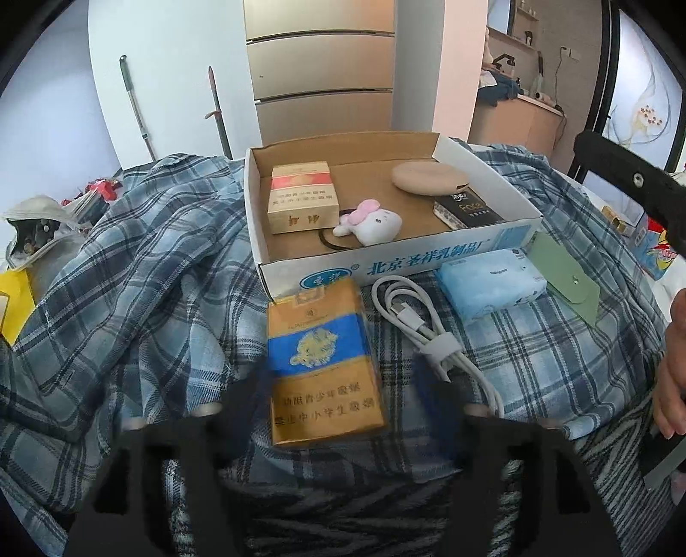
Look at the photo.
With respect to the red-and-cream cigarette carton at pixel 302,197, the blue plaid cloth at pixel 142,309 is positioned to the left in the frame.
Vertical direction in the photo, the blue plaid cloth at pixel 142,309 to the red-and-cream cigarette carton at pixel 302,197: up.
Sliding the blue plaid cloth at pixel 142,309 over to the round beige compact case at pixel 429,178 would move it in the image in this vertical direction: up.
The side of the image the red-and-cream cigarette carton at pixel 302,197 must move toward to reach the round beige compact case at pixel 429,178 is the right.
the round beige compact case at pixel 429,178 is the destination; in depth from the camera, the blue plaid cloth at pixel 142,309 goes farther
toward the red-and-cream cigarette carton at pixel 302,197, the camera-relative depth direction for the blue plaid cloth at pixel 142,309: farther
